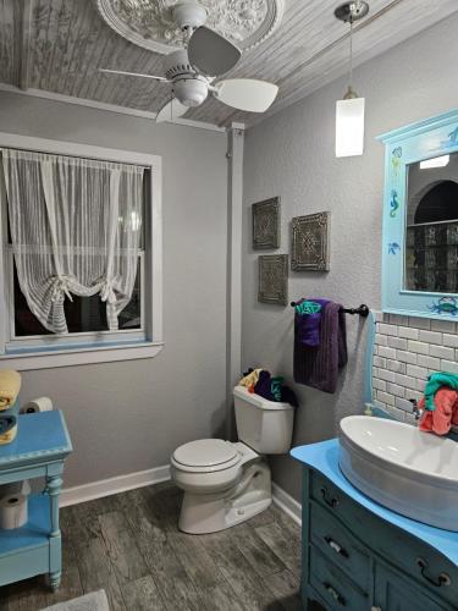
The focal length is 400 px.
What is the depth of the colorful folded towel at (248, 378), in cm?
258.6
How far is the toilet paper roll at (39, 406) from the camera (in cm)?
218.4
